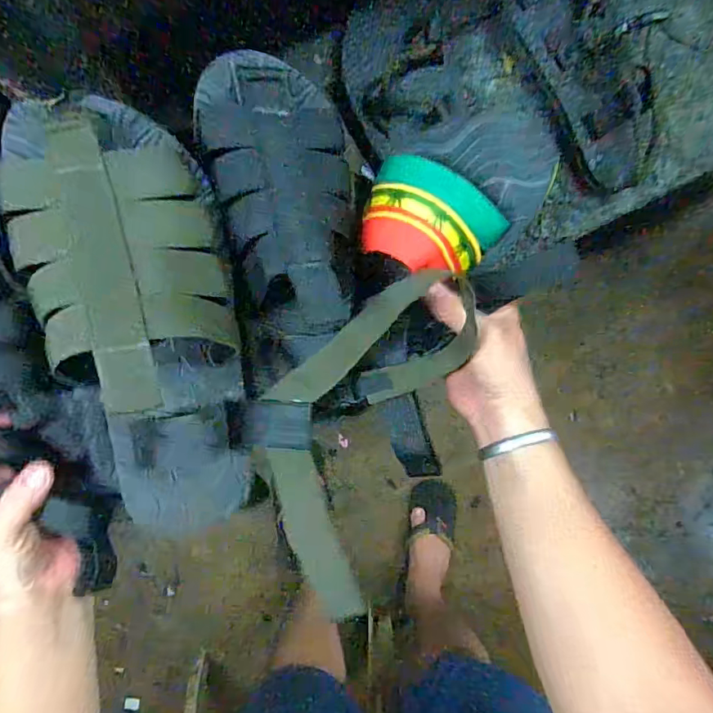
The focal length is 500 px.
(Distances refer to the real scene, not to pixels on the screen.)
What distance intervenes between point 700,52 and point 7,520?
2.609ft

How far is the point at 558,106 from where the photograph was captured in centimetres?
52.6

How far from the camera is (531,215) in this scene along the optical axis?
0.557 meters

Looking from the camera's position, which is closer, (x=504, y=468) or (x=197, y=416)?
(x=197, y=416)

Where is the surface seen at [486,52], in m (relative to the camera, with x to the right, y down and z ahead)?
(0.138, -0.324, 0.530)

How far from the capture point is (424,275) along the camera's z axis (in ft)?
1.183

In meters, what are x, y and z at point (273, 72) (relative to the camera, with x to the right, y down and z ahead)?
(-0.055, -0.190, 0.331)

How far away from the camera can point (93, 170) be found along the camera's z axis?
10.61 inches

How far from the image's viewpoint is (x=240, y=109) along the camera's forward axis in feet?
1.068

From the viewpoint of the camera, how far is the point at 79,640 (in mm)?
368

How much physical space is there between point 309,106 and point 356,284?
0.126 meters

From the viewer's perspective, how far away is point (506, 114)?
543 mm

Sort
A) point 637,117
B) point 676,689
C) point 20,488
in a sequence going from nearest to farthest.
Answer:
point 676,689 < point 20,488 < point 637,117

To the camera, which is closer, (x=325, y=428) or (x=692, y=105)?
(x=325, y=428)

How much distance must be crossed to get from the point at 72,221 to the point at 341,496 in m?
0.246

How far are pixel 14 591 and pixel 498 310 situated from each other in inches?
16.44

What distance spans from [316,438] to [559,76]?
17.92 inches

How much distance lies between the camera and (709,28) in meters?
0.541

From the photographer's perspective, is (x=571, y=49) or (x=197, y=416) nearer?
(x=197, y=416)

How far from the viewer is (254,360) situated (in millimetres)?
345

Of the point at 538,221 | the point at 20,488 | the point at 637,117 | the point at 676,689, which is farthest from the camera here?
the point at 538,221

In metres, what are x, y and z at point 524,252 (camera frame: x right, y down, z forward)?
(0.192, -0.119, 0.568)

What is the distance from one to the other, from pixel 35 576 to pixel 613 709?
0.399 metres
